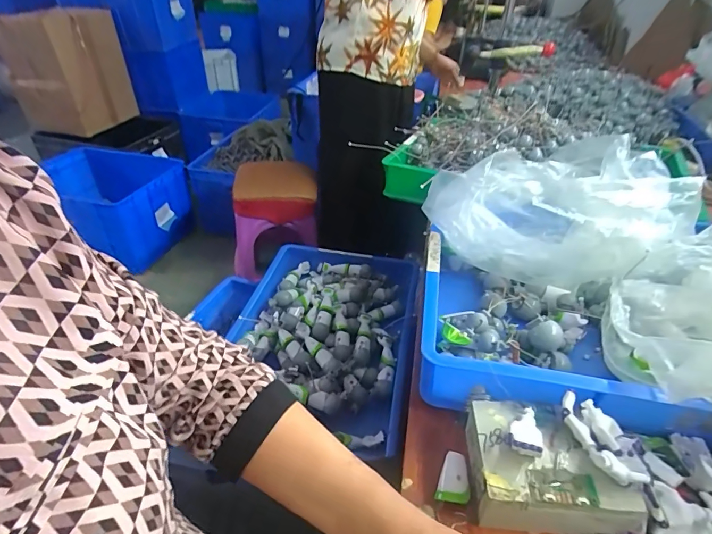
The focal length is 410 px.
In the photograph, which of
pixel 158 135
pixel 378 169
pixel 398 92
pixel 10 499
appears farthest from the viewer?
pixel 158 135

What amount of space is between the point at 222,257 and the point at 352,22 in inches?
51.22

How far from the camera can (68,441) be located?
17.3 centimetres

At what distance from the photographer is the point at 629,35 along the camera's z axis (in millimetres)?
2073

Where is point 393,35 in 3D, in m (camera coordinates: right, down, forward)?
(0.103, -0.643, 1.130)

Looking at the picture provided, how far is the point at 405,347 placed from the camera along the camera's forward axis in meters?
0.838

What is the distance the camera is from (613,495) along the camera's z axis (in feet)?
1.064

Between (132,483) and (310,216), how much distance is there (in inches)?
51.26

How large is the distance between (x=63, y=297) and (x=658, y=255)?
20.48 inches

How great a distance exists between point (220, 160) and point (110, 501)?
2159 mm

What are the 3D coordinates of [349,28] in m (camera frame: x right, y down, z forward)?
(-0.020, -0.673, 1.150)

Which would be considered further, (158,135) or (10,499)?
(158,135)

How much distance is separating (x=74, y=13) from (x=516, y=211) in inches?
97.60

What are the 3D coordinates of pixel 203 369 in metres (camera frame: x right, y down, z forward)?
(-0.125, 0.084, 0.333)

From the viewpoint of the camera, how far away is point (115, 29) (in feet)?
7.525

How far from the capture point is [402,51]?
1.168 meters

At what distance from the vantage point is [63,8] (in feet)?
6.637

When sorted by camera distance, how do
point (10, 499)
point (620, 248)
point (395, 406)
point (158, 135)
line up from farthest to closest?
point (158, 135)
point (395, 406)
point (620, 248)
point (10, 499)

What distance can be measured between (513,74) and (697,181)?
5.850ft

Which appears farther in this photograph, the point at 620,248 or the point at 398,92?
the point at 398,92

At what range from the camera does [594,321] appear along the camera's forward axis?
52.2 centimetres

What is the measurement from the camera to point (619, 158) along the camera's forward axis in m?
0.512

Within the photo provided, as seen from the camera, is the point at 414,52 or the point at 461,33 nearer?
the point at 414,52
